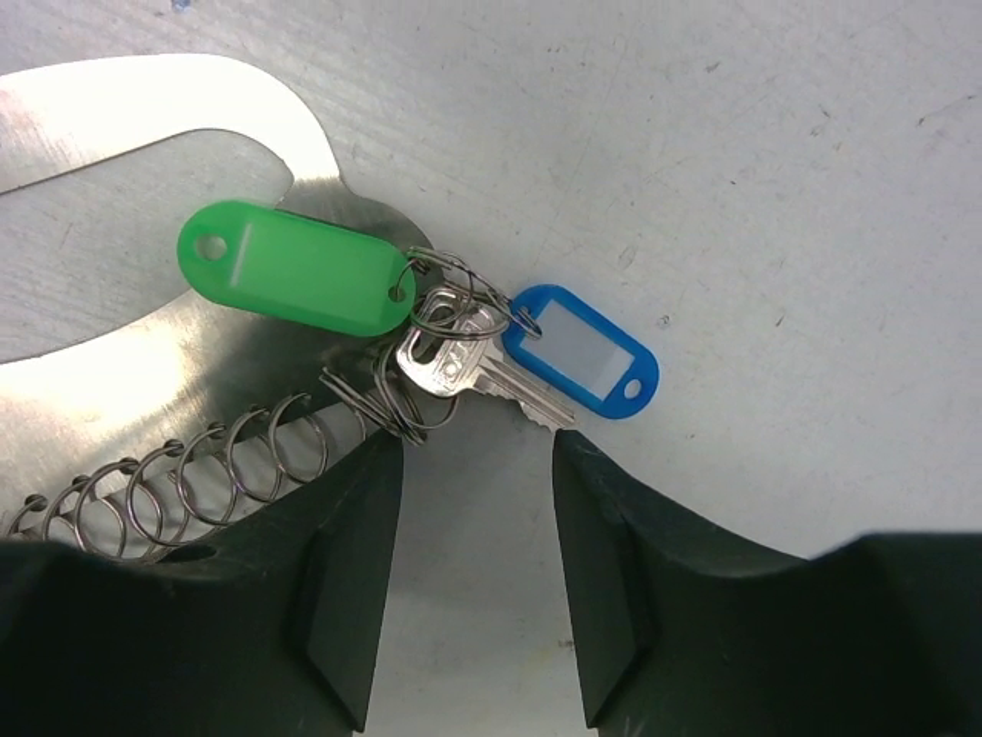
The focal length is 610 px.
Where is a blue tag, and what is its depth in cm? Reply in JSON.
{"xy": [585, 353], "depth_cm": 15.6}
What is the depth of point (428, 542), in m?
0.16
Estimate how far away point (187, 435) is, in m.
0.14
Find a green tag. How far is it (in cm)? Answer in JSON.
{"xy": [261, 260], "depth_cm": 12.5}
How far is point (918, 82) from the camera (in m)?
0.16
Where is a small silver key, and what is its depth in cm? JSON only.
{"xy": [465, 364], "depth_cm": 14.8}
